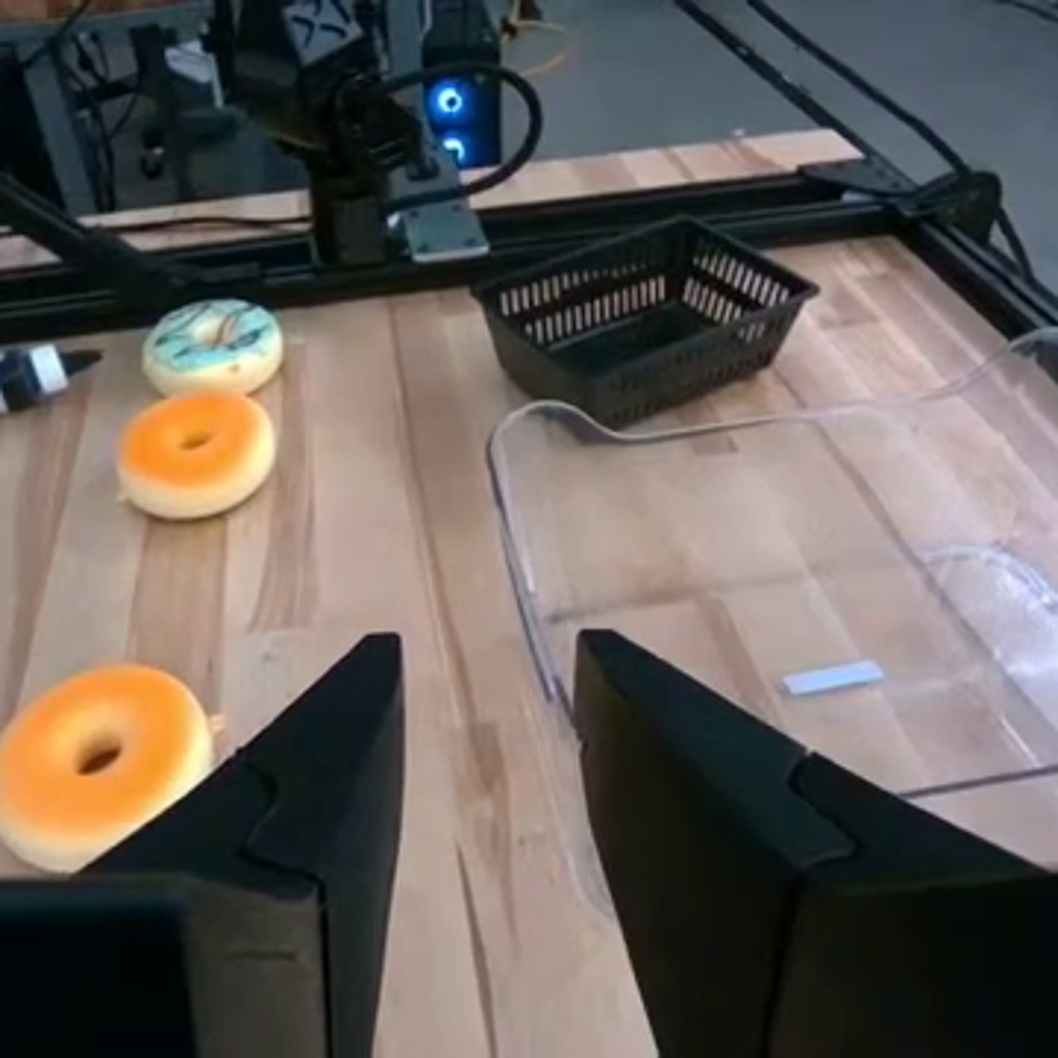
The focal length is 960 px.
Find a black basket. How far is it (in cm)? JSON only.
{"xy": [648, 318], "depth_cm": 58.3}
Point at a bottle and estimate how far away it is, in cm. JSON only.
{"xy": [1, 383], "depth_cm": 54.7}
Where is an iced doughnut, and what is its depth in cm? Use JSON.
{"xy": [107, 750], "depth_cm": 36.2}
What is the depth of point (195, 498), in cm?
47.1
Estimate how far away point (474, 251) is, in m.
0.623
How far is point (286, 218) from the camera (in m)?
0.713
